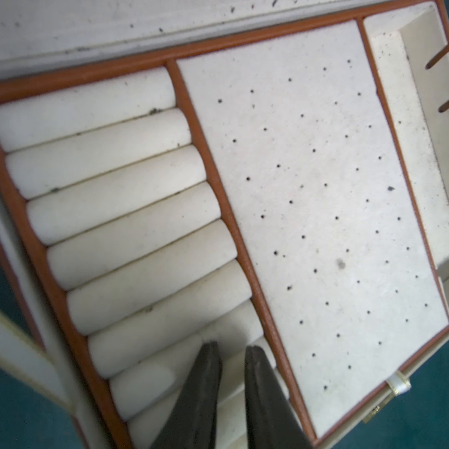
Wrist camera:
Of the narrow trough located at (414, 155) and the peg-hole panel located at (312, 202), the one in front from the camera's view is the peg-hole panel.
Measured end to end, the peg-hole panel located at (312, 202) is approximately 0.145 m.
